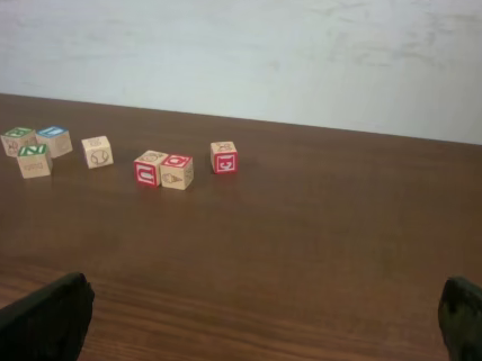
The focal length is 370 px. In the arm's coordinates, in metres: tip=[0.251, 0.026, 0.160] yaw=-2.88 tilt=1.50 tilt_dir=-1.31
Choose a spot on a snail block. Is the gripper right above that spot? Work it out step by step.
Snail block: pixel (98, 149)
Going straight down, the gripper lands: below the picture
Offset right in the picture ~ -0.206 m
Offset up in the picture ~ 0.344 m
Picture right, in the arm's axes = (cos(yaw), sin(yaw)) = (cos(-2.88), sin(-2.88)) = (-0.966, -0.259)
Picture up, in the arm's axes = (-sin(yaw), cos(yaw)) = (0.259, -0.966)
Move = offset right * picture right + offset up * picture up = -0.206 * (-0.966, -0.259) + 0.344 * (0.259, -0.966) = (0.288, -0.279) m
New position = tip + move = (0.251, 0.026) + (0.288, -0.279) = (0.539, -0.253) m
Length of the move = sqrt(0.288**2 + (-0.279)**2) = 0.401 m
Lined up (within 0.02 m)? 0.401 >= 0.02, so no
